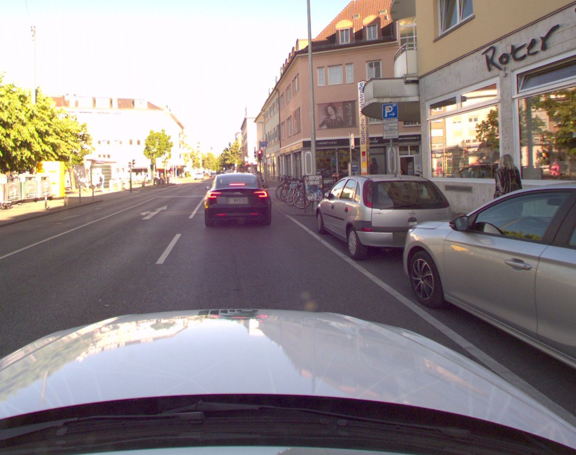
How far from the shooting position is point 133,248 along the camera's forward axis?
7160 mm

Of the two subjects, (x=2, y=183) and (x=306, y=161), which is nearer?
(x=2, y=183)

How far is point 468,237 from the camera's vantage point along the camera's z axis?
385cm

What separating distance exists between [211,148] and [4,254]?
61694 mm

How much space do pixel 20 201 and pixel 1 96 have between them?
19.0ft

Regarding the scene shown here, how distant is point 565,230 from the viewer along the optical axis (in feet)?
10.3

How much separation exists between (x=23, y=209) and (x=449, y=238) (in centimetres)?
1836

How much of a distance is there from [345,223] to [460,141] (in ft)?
26.8

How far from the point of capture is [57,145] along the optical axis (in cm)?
2190

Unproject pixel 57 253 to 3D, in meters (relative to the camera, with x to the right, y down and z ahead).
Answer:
(-4.48, 0.54, 6.69)

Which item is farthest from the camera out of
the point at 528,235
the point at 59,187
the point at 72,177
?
the point at 72,177

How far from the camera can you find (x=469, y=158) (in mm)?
11460

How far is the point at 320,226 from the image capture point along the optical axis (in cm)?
905

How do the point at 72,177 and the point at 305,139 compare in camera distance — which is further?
the point at 72,177

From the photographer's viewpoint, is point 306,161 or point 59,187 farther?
point 306,161

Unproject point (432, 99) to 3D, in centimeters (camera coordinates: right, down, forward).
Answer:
(455, -411, 1241)

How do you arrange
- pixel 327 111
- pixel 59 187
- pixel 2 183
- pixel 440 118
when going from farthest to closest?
1. pixel 327 111
2. pixel 59 187
3. pixel 2 183
4. pixel 440 118

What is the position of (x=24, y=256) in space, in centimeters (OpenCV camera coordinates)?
(-513, 60, 661)

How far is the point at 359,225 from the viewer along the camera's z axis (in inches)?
248

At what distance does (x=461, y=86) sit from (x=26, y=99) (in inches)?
842

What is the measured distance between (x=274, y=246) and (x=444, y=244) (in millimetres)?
3901

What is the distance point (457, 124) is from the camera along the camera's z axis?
512 inches

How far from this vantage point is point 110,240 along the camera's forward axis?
7.94 metres
